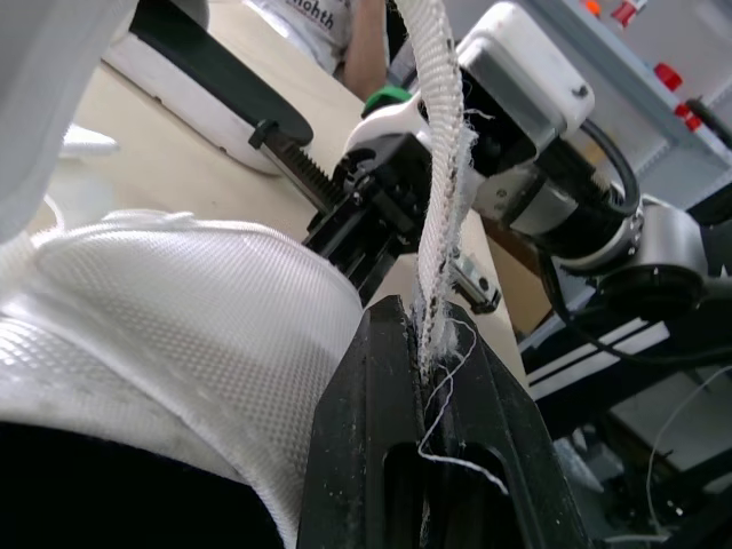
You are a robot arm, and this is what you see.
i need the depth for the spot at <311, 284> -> 12.0 centimetres.
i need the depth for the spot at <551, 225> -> 28.5 centimetres.
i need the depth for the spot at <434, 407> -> 6.3 centimetres.
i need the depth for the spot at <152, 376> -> 6.5 centimetres.
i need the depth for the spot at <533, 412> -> 6.4 centimetres.
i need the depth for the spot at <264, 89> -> 31.5 centimetres.
